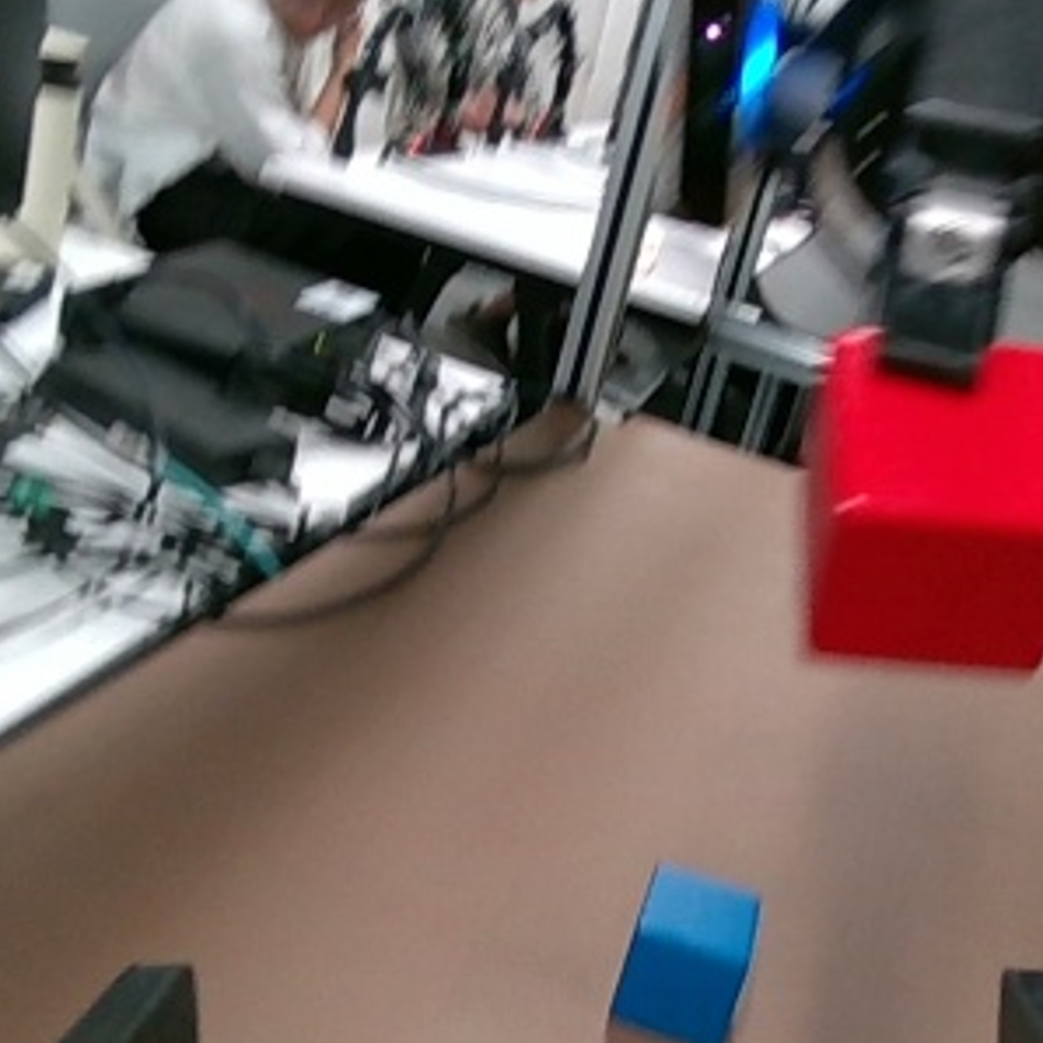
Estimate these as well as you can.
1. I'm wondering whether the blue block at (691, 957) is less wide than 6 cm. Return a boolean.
true
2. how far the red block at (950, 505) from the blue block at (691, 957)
~29.5 cm
